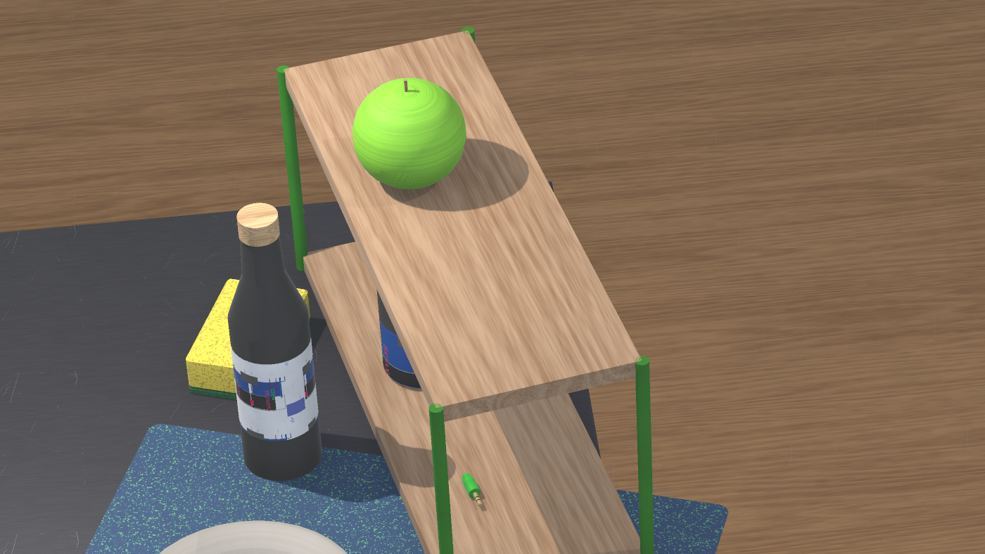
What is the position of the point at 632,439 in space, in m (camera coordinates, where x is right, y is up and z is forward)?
(0.159, -0.185, 4.216)

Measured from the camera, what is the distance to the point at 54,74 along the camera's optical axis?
190.24 inches

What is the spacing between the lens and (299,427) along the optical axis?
9.121 ft

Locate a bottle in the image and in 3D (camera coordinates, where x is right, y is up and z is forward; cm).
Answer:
(272, 356), at (-16.2, -5.8, 273.0)

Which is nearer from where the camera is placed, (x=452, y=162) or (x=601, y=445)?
(x=452, y=162)

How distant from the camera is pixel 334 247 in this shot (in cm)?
300.5

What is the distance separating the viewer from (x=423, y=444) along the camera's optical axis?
281.0cm

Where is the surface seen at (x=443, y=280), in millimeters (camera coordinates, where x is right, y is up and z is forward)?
(-35, -3, 2671)

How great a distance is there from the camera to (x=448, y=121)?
2.72 m

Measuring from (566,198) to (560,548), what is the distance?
1.88m

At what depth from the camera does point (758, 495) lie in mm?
4133

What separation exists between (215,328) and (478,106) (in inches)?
10.79

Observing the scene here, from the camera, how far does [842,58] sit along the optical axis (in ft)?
15.68

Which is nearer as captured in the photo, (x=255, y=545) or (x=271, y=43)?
(x=255, y=545)

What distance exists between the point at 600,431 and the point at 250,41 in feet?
3.01

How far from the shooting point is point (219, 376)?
2871 millimetres

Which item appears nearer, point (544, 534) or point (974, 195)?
point (544, 534)

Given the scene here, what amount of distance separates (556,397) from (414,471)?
0.13 m
